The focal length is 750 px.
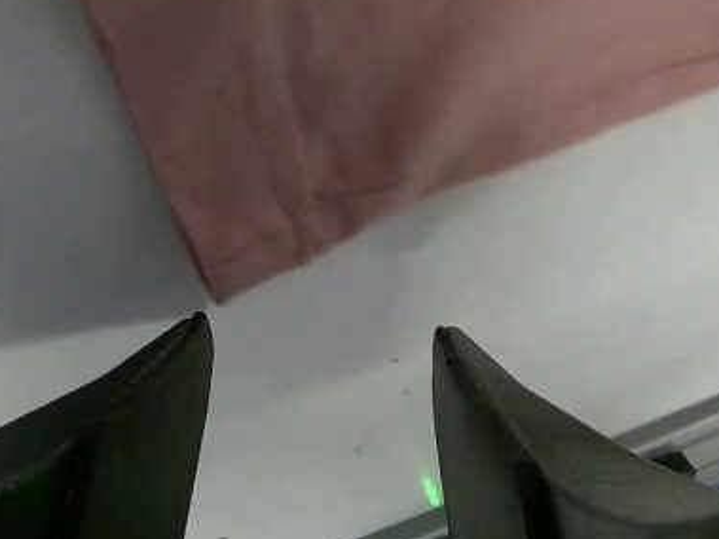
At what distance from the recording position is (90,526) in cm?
8.3

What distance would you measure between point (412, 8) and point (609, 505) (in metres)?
0.093

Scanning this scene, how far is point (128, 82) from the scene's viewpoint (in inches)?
4.70

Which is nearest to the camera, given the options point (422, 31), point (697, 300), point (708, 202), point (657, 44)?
point (422, 31)

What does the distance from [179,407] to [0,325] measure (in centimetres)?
4.6

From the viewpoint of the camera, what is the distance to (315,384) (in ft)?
0.629

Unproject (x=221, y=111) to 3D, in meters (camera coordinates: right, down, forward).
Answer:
(-0.024, -0.028, 0.128)

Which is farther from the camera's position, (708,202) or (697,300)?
(697,300)

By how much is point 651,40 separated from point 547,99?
0.025m

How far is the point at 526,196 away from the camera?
174 millimetres

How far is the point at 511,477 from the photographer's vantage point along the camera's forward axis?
0.079 metres

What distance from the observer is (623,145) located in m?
0.174

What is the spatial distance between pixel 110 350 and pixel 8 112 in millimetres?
59

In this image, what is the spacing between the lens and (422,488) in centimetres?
25.0

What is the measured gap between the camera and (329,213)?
15.3 cm

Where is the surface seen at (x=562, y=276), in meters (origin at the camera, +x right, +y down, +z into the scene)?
(0.054, 0.002, 0.200)

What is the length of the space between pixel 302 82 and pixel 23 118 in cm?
4.7

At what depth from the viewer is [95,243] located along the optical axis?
0.138 meters

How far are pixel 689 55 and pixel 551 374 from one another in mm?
107

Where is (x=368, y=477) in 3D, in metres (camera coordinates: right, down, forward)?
(0.003, 0.065, 0.233)

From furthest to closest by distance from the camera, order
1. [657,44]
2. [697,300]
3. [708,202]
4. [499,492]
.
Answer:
1. [697,300]
2. [708,202]
3. [657,44]
4. [499,492]

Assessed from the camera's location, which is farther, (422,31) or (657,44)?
(657,44)

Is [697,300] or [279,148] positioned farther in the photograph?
[697,300]
